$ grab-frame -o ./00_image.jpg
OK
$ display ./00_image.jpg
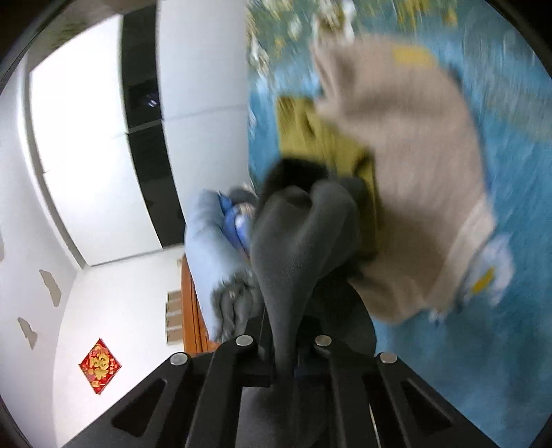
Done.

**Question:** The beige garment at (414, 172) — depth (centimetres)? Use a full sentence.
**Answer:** The range from the camera to the beige garment at (414, 172) is 17.9 cm.

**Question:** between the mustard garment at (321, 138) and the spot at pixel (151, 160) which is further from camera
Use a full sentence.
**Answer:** Of the pair the mustard garment at (321, 138) and the spot at pixel (151, 160), the one farther out is the spot at pixel (151, 160).

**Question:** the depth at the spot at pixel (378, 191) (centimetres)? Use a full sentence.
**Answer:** The distance between the lens and the spot at pixel (378, 191) is 21.7 cm.

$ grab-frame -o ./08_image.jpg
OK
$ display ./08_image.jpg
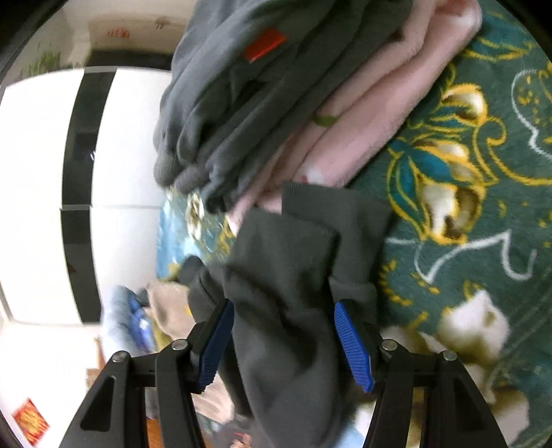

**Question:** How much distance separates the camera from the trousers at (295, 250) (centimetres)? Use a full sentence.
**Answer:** In this image, the depth of the trousers at (295, 250) is roughly 12.6 cm.

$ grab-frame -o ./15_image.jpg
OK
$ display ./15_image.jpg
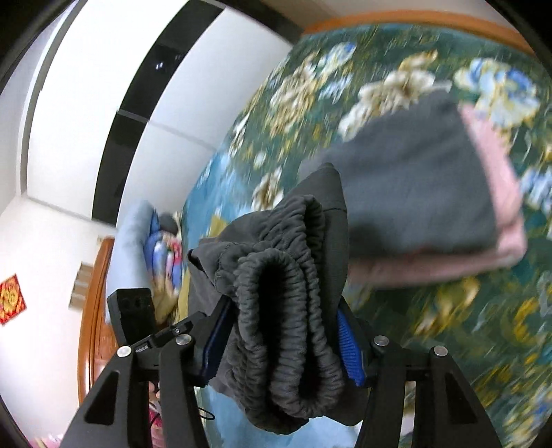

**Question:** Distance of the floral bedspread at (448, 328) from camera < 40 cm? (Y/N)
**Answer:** Y

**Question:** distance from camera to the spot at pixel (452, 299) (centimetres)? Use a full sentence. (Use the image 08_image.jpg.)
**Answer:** The spot at pixel (452, 299) appears at a camera distance of 8.6 cm.

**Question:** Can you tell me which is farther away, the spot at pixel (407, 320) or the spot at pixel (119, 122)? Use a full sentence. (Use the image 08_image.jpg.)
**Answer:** From the camera's viewpoint, the farther of the spot at pixel (407, 320) and the spot at pixel (119, 122) is the spot at pixel (119, 122).

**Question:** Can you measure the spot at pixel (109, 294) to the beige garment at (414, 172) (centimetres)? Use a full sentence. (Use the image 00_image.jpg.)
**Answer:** Taking depth into account, the spot at pixel (109, 294) and the beige garment at (414, 172) are 204.7 cm apart.

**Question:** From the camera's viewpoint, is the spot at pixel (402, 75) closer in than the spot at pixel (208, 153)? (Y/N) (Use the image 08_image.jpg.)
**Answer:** Y

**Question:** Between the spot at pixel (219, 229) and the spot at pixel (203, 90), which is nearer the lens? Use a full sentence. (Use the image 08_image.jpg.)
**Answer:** Between the spot at pixel (203, 90) and the spot at pixel (219, 229), the lens is nearest to the spot at pixel (203, 90).

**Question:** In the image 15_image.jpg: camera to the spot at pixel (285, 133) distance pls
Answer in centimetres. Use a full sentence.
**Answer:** The spot at pixel (285, 133) has a depth from the camera of 62.9 cm.

